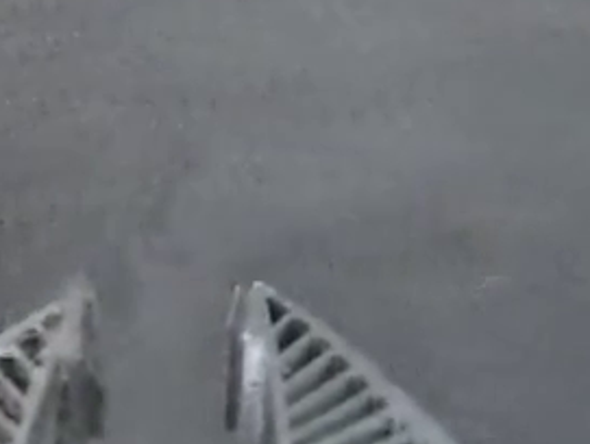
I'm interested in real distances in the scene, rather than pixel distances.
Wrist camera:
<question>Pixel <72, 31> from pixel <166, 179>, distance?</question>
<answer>3.9 centimetres</answer>
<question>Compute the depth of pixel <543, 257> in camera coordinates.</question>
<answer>18.2 centimetres</answer>
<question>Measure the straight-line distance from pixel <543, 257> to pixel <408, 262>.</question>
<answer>2.3 centimetres</answer>
